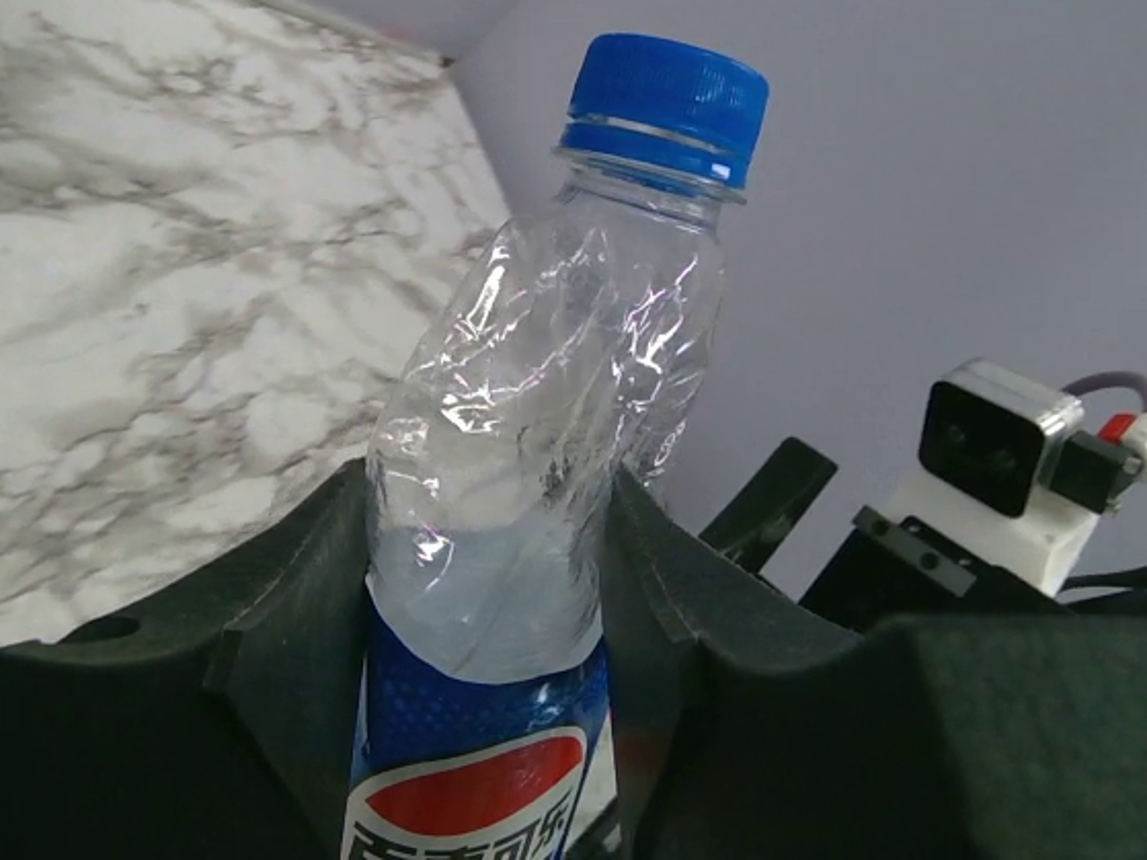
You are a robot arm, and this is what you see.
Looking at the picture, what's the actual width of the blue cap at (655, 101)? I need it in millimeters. 20 mm
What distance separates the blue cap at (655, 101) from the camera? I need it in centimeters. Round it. 13 cm
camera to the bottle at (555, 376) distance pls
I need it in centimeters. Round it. 14 cm
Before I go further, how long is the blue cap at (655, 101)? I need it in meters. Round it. 0.03 m
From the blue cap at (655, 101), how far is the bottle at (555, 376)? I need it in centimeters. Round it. 5 cm
